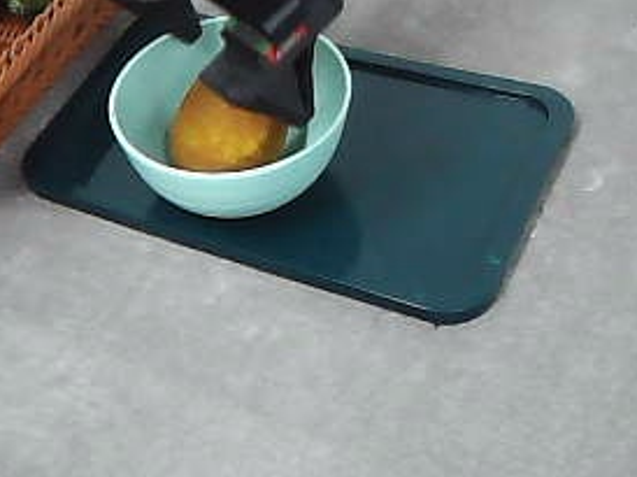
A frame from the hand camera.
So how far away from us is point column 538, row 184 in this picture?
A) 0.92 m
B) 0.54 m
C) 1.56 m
B)
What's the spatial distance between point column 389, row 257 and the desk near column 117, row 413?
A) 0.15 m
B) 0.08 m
A)
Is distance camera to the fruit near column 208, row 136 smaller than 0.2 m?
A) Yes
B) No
B)
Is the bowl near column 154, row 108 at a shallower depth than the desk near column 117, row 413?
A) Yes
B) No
B)
